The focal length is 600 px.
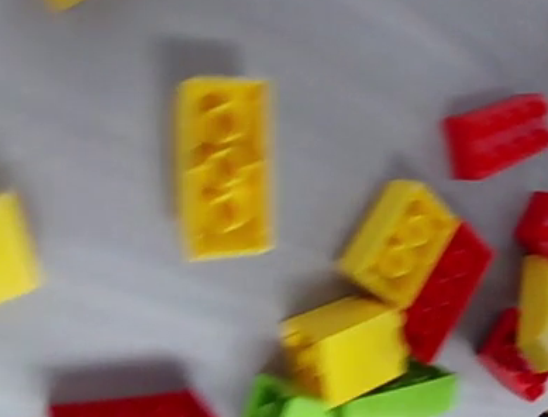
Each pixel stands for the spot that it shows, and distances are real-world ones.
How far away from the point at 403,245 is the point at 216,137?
3.81 inches

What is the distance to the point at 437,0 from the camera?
0.28 metres

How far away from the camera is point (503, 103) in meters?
0.29

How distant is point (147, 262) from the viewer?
0.22 m

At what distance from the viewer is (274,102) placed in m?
0.24

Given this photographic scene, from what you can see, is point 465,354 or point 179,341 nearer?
point 179,341

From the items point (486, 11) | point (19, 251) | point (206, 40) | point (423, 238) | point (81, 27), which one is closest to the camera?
point (19, 251)

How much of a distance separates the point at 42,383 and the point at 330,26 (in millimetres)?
192

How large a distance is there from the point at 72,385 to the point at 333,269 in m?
0.12

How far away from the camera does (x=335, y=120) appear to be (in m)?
0.26

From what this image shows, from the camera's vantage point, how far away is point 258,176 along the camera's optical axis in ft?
0.72

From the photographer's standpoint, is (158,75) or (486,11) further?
(486,11)

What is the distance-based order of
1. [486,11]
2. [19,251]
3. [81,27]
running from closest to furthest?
1. [19,251]
2. [81,27]
3. [486,11]

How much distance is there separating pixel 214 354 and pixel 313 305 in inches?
1.96

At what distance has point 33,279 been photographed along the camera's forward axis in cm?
17.5

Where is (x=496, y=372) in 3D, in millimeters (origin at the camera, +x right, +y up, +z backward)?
(127, -94, -312)

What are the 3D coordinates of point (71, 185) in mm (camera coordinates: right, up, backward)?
(-74, 8, -209)

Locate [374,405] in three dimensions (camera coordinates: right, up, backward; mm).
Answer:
(42, -84, -241)

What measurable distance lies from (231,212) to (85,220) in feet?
0.18

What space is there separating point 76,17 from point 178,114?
0.177 feet

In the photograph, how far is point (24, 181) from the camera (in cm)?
20.0

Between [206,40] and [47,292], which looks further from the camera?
[206,40]

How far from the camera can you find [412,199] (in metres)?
0.26
